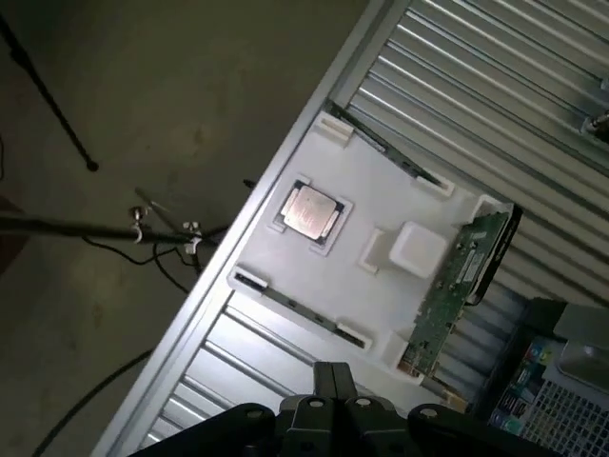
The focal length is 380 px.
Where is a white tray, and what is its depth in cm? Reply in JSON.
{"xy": [381, 189], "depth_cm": 37.1}
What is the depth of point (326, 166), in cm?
37.2
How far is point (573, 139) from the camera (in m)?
0.382
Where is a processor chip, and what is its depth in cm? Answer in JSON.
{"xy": [313, 214], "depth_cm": 35.6}
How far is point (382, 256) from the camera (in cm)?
32.5
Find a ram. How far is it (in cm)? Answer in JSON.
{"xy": [297, 307], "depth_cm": 34.6}
